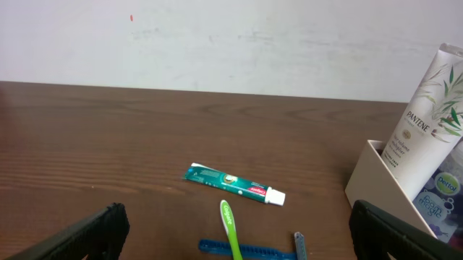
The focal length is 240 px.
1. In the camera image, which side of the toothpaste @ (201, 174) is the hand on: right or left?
right
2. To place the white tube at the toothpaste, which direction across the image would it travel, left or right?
left
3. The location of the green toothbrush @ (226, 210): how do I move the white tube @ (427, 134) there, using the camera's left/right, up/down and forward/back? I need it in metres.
left: 0.193 meters, down: 0.091 meters, forward: 0.057 meters
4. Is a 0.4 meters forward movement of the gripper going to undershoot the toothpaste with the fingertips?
no
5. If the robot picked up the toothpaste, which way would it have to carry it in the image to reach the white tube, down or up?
up
